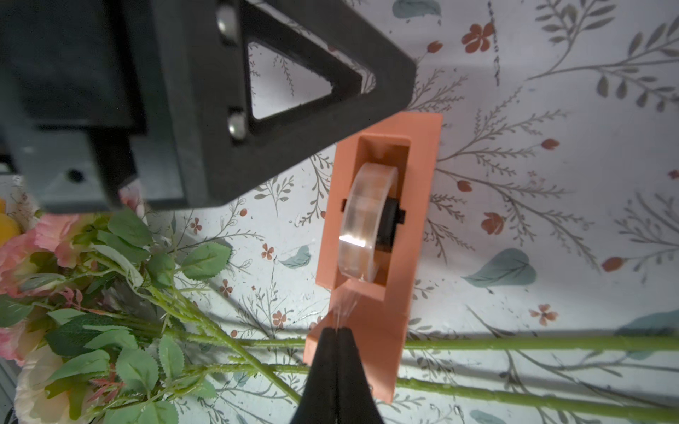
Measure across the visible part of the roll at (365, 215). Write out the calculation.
Actual size ~ 4.5 cm
Edge pixels: (352, 277), (377, 164)
Size in the image = sqrt((377 - 352)**2 + (277 - 164)**2) = 116 px
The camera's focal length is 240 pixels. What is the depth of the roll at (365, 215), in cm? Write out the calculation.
Distance = focal length * actual size / size in the image = 240 * 4.5 / 116 = 9.3 cm
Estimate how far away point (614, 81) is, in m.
0.116
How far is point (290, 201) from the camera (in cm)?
18.5
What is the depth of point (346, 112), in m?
0.074
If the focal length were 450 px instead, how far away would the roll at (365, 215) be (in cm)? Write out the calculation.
Distance = focal length * actual size / size in the image = 450 * 4.5 / 116 = 17.5 cm
